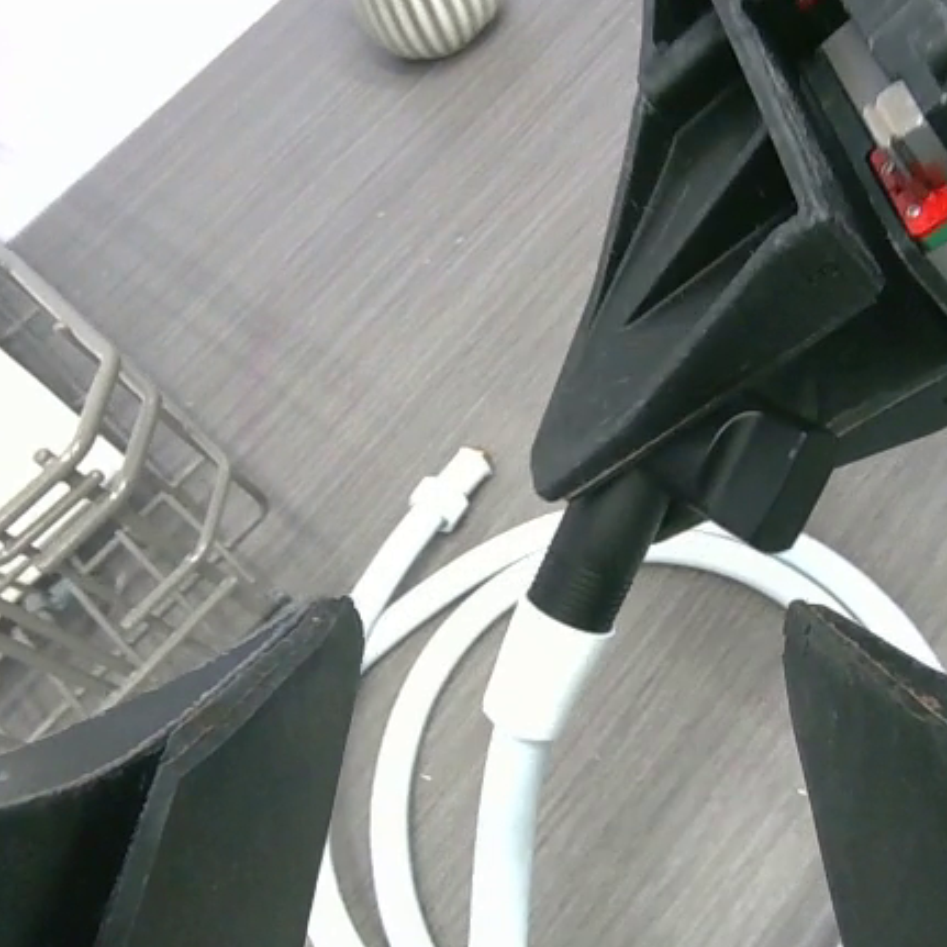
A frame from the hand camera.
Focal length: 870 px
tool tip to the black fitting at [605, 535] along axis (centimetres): 2.8
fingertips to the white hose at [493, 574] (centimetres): 21.7
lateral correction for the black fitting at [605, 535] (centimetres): 0.7 to the right
